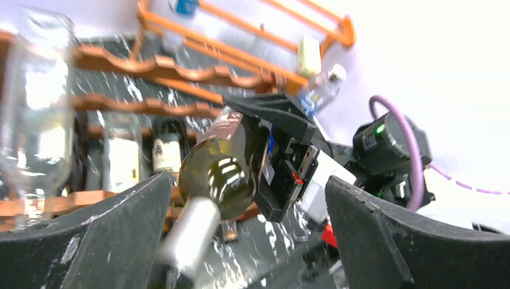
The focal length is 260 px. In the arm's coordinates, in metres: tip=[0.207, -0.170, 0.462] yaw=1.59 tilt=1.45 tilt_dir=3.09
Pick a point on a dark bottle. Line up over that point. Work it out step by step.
Dark bottle: pixel (220, 174)
Going straight down, the gripper lands at: (211, 206)
Error right in the picture ≈ 0.005 m
Error up in the picture ≈ 0.027 m
Picture right, in the arm's axes = (cos(yaw), sin(yaw)) = (cos(1.59), sin(1.59)) = (-0.019, 1.000)
Picture up, in the arm's axes = (-sin(yaw), cos(yaw)) = (-1.000, -0.019)
Move = error right × picture right + error up × picture up = 0.005 × (-0.019, 1.000) + 0.027 × (-1.000, -0.019) = (-0.027, 0.004) m
Target = tip + move = (0.207, -0.170) + (-0.027, 0.004) = (0.180, -0.166) m
Length of the move = √((-0.027)² + 0.004²) = 0.027 m
Lined up before moving (within 0.02 m)? 0.027 ≥ 0.02, so no
